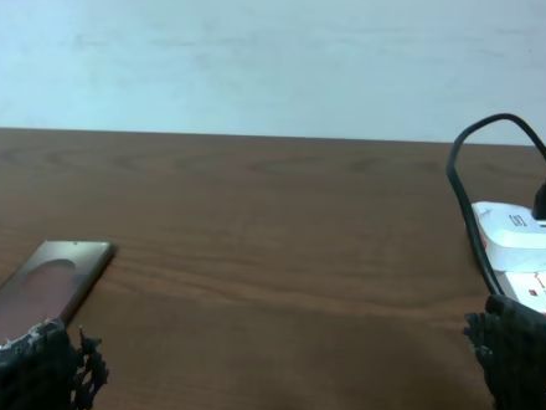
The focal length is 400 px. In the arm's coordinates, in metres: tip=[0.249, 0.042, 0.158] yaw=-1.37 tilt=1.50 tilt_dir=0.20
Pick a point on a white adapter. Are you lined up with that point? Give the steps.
White adapter: pixel (534, 247)
Spot straight below the gripper: below the image
Gap right in the image ≈ 0.199 m
Gap up in the image ≈ 0.177 m
Image right, in the arm's axes = (cos(yaw), sin(yaw)) = (cos(-1.37), sin(-1.37)) = (0.199, -0.980)
Image up, in the arm's axes = (-sin(yaw), cos(yaw)) = (0.980, 0.199)
Move = gap right × image right + gap up × image up = 0.199 × (0.199, -0.980) + 0.177 × (0.980, 0.199) = (0.213, -0.160) m
Target = tip + move = (0.249, 0.042) + (0.213, -0.160) = (0.462, -0.118) m
Length of the move = √(0.213² + (-0.160)²) = 0.266 m
Lined up (within 0.02 m)? 0.266 ≥ 0.02, so no
